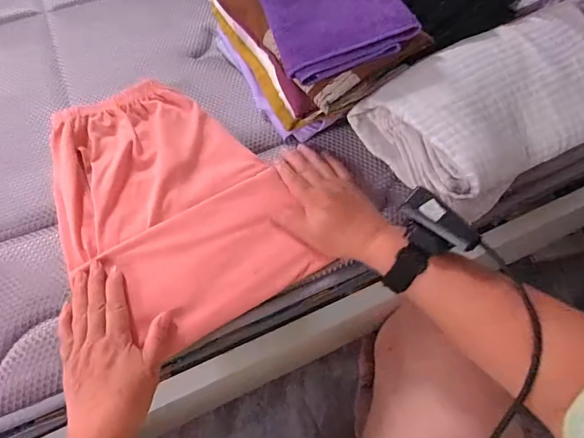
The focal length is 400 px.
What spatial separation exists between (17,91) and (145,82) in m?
0.215

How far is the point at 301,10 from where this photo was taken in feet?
1.382

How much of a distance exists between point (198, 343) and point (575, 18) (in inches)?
21.22

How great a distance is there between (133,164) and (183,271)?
155mm

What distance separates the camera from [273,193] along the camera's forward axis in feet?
1.458

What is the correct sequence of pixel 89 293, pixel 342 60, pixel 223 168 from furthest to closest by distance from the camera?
pixel 223 168, pixel 342 60, pixel 89 293

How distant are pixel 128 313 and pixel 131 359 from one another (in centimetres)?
4.7

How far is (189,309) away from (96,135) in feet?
0.821

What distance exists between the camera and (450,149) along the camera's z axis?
0.400 m

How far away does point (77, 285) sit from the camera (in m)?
0.379

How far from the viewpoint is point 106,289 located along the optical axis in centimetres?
37.5

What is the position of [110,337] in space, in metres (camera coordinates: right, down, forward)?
(-0.166, 0.108, 0.351)

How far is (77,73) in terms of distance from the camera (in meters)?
0.558

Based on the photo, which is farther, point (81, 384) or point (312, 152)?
point (312, 152)

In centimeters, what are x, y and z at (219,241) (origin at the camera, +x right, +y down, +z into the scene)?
(-7.6, 2.3, 40.6)

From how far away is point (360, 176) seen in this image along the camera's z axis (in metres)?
0.478

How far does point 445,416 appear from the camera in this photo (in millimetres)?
427

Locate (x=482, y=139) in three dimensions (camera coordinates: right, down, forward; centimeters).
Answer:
(18.6, -8.0, 41.2)

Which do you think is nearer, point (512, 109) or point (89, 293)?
point (89, 293)

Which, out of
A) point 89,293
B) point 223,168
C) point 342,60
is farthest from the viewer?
point 223,168

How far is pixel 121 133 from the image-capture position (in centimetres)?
46.9

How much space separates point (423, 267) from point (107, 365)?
0.971 feet

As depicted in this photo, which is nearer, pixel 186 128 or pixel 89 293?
pixel 89 293
